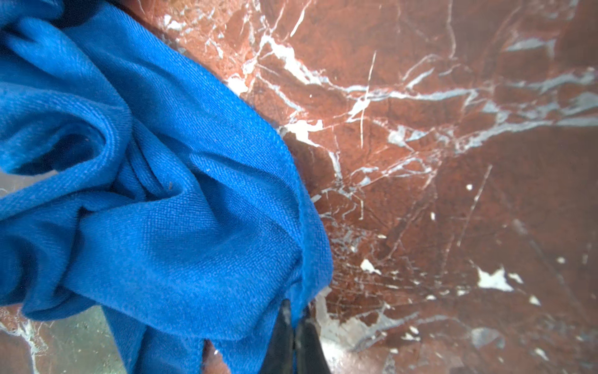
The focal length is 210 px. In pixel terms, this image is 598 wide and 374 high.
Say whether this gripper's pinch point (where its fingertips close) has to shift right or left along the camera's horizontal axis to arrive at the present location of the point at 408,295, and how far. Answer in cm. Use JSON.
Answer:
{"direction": "right", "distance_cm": 5.5}

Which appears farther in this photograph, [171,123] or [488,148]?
[171,123]

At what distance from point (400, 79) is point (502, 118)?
4.5cm

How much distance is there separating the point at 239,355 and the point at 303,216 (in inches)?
3.09

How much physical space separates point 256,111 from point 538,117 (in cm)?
12.7

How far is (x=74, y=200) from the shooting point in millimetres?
111

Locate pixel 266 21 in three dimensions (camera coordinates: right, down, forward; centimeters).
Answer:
(-1.4, -9.0, 12.1)

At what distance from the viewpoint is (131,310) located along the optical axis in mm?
110

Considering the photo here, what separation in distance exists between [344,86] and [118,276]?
0.150 metres

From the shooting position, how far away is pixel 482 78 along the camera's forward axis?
0.092 metres

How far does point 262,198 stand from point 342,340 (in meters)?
0.077

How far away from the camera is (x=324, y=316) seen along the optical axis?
0.108 m

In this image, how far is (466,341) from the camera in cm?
9.1

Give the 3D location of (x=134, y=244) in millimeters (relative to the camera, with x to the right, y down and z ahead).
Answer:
(-79, 26, 106)

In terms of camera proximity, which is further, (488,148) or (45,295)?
(45,295)

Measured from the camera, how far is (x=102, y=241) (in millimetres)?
113

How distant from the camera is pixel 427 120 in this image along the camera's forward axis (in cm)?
9.7

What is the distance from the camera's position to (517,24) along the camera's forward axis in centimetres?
8.9

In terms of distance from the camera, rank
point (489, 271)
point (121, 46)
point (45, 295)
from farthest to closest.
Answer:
point (121, 46) > point (45, 295) > point (489, 271)

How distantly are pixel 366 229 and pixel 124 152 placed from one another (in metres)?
0.141

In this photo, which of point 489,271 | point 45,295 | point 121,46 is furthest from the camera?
point 121,46

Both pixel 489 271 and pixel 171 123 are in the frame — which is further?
pixel 171 123

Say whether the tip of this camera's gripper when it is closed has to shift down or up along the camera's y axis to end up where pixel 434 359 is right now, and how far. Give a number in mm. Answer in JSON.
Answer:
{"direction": "down", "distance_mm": 21}

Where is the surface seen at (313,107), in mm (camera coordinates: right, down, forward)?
(12, -40, 112)

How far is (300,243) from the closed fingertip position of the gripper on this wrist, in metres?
0.027

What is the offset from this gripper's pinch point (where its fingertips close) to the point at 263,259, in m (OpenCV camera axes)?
(-0.013, -0.017, 0.011)

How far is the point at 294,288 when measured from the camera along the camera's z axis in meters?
0.106
